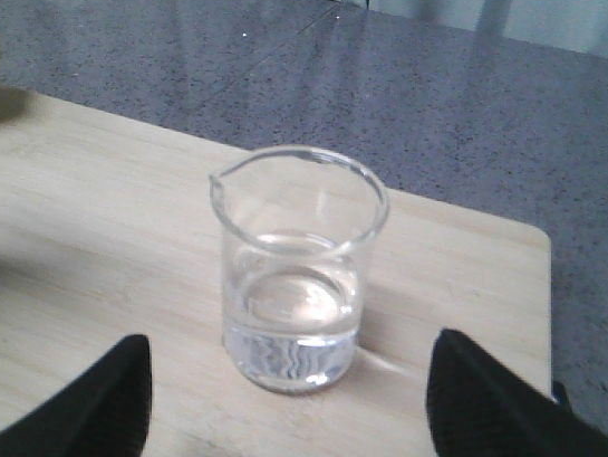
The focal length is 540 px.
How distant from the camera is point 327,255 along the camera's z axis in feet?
0.447

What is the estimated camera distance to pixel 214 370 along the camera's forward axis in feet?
0.565

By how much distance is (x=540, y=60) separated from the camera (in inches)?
18.14

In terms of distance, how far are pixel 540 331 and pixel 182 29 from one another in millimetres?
377

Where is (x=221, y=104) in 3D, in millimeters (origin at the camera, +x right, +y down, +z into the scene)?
(-54, -81, 355)

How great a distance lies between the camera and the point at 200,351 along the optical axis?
17.8cm

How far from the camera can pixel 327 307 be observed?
0.152 meters

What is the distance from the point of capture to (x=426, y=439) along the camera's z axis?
16.0 centimetres

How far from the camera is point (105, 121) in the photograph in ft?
0.949

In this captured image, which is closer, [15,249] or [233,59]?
[15,249]

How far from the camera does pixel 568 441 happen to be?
0.075 metres

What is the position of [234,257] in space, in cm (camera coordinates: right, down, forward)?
(-1.8, 0.8, 14.2)

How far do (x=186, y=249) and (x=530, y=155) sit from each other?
8.85 inches

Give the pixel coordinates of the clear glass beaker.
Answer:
(295, 279)

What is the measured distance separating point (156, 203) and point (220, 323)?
7.5 cm

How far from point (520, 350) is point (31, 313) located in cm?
16.6

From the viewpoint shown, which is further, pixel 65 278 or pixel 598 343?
pixel 598 343

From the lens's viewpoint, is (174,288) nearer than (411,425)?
No
